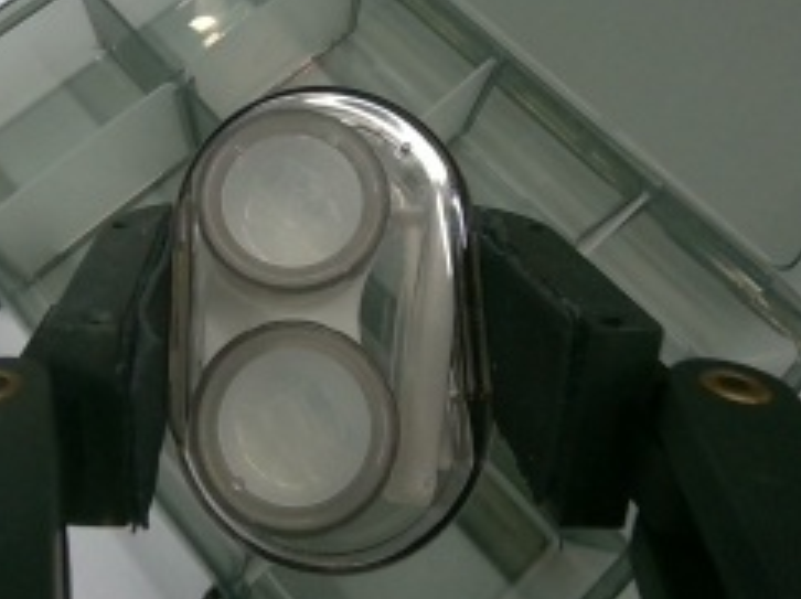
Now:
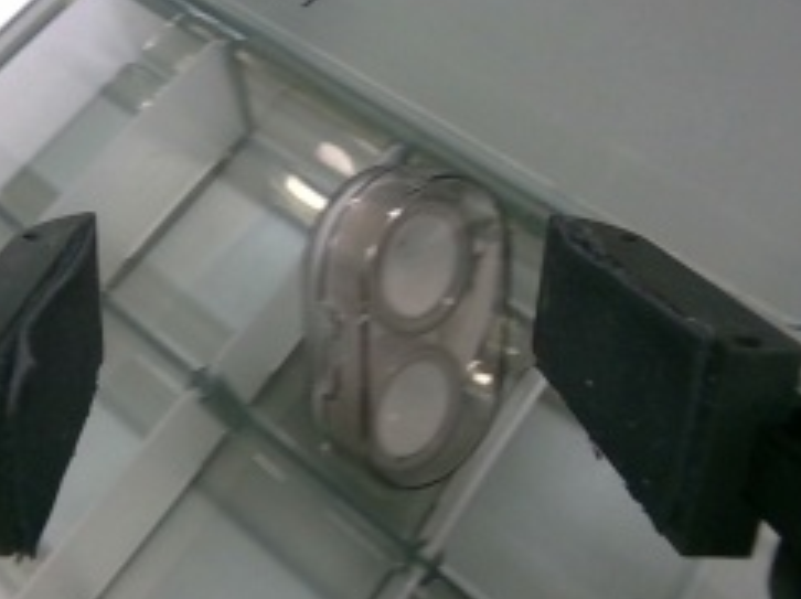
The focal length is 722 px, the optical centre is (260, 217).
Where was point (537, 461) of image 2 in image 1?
hidden
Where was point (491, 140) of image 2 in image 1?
[558, 78]
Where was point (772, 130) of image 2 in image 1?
[792, 115]
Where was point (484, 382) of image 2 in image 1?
moved
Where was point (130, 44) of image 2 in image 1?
out of view
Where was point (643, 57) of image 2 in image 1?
[699, 34]
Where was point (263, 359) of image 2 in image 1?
hidden
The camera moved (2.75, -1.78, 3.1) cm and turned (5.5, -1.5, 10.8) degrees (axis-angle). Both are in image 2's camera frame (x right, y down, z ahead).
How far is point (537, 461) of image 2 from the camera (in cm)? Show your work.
Match in image 1: hidden, so can't triangulate
Estimated depth ≈ 15.9 cm
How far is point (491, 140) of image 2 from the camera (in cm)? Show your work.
Match in image 1: (558, 78)
Lens distortion: small
Without the rotation = (558, 78) rotated by (-5.5, 1.5, -10.8) degrees = (550, 93)
Shift in x = 550 - 491 = 59 px
Pixels from centre = 550 - 260 = 290 px
Depth = (focal length * move right - pixels from centre * move ahead) / shift = (722 * 2.75 - 290 * 3.1) / 59 = (1985.5 - 899) / 59 = 1086.5 / 59 = 18.4 cm
